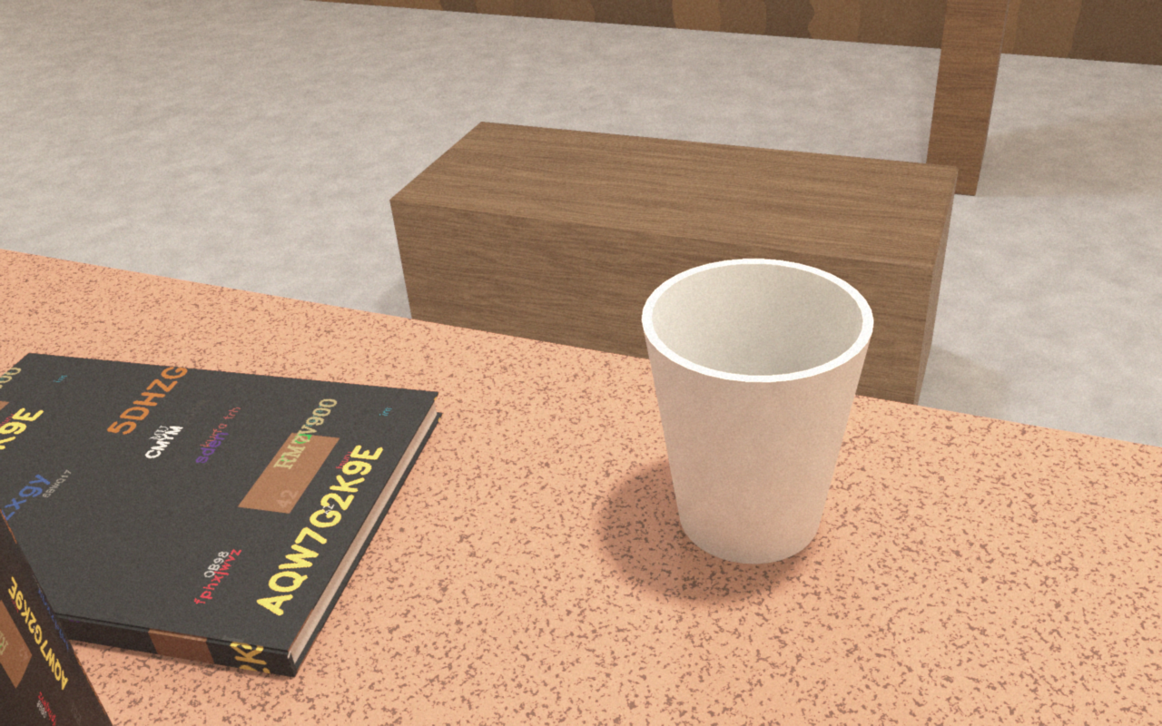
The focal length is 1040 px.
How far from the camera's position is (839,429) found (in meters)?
0.329

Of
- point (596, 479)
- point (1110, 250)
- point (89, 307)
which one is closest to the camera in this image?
point (596, 479)

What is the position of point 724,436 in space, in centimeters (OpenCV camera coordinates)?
(4.4, 2.3, 31.8)

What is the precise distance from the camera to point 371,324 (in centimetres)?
50.0

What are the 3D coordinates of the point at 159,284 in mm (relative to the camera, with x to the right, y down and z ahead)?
(-221, -41, 547)

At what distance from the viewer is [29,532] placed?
37.6cm

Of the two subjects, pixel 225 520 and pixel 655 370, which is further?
pixel 225 520

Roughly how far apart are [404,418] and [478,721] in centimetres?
14.1

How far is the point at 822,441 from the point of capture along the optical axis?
0.324 meters

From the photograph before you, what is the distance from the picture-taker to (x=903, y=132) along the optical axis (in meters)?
2.453

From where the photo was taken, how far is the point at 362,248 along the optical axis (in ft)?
7.075

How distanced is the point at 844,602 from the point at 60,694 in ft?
0.760

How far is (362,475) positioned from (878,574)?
0.618 feet

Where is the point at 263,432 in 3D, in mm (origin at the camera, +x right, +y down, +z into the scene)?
(-127, 28, 416)

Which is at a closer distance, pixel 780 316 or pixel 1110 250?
pixel 780 316

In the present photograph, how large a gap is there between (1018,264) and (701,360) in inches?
68.97

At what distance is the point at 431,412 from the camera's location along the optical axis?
16.94 inches

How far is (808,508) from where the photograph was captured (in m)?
0.345

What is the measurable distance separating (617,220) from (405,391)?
3.545 feet

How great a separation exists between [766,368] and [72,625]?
0.251m

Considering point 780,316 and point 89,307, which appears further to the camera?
point 89,307

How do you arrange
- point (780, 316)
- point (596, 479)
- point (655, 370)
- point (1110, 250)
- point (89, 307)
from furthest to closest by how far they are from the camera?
point (1110, 250) > point (89, 307) > point (596, 479) > point (780, 316) > point (655, 370)

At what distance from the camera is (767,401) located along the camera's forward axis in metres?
0.304
